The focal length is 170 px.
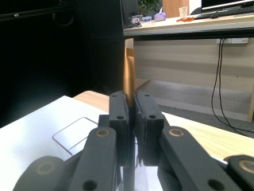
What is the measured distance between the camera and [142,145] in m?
0.08

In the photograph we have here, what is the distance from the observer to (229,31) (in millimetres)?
815

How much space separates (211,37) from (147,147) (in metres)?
0.93

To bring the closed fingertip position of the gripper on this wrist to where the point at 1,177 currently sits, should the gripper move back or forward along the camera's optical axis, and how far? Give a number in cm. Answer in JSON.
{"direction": "forward", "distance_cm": 20.2}

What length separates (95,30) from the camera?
1.36 metres

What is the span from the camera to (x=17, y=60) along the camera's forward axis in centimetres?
114.0

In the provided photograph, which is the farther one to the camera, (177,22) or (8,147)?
(177,22)

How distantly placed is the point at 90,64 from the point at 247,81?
1205 mm

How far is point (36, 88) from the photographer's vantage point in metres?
1.26

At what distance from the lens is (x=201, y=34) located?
34.92 inches

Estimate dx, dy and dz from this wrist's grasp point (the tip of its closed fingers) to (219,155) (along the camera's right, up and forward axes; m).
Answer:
(0.165, -0.100, 0.208)

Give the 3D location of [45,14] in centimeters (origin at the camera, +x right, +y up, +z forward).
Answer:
(-61.3, 60.7, 124.8)

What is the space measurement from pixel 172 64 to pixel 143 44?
31.5 cm

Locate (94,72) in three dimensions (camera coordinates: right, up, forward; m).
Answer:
(-0.297, 0.207, 1.564)

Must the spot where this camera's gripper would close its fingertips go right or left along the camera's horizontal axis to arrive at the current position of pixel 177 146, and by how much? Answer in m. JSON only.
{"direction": "right", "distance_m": 0.017}

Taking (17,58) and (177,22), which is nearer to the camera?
(17,58)

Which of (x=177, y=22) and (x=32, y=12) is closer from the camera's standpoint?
(x=32, y=12)

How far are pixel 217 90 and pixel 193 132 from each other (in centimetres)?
115.3

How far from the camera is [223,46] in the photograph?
1.18m

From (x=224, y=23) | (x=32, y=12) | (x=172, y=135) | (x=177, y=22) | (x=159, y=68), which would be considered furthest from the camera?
(x=159, y=68)

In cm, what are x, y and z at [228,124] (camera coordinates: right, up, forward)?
(74.2, -21.4, 131.8)

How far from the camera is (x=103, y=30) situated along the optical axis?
132.7 centimetres

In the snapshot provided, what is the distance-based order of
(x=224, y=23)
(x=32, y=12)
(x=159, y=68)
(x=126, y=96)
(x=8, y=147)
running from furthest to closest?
(x=159, y=68)
(x=32, y=12)
(x=224, y=23)
(x=8, y=147)
(x=126, y=96)

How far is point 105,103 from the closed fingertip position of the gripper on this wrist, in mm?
447

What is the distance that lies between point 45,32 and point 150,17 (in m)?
1.20

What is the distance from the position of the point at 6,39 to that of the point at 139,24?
117.0 cm

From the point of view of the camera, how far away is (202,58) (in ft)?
4.27
